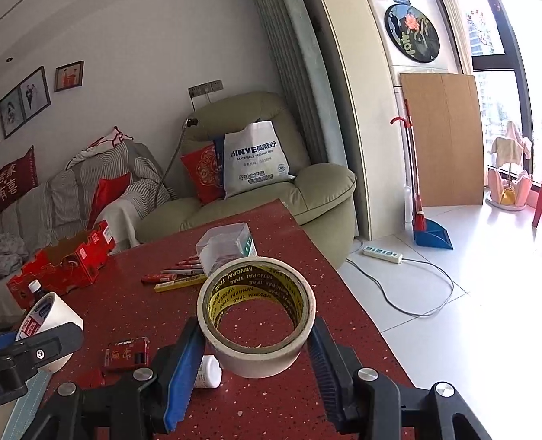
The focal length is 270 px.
- depth at the point at (x=390, y=61): 4.6 ft
- lens-to-point at (x=284, y=164) distance: 4.1 ft
- distant one of the point at (x=116, y=421), the point at (x=292, y=100): the point at (x=292, y=100)
- camera distance difference the point at (x=238, y=103) vs the point at (x=267, y=283): 4.8 ft
- spatial distance the point at (x=284, y=164) to the point at (x=292, y=100): 2.2 ft
- measured depth of the point at (x=284, y=141): 5.1 ft
